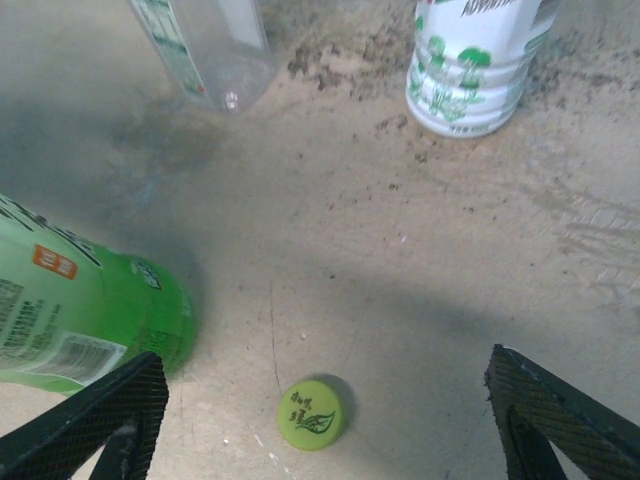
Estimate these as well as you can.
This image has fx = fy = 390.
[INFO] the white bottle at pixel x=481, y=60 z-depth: 18.2 cm.
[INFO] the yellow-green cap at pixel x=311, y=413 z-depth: 17.3 cm.
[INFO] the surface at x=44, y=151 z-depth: 27.6 cm.
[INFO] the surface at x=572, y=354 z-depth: 18.0 cm.
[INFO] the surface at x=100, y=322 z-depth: 13.5 cm.
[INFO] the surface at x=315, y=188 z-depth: 23.6 cm.
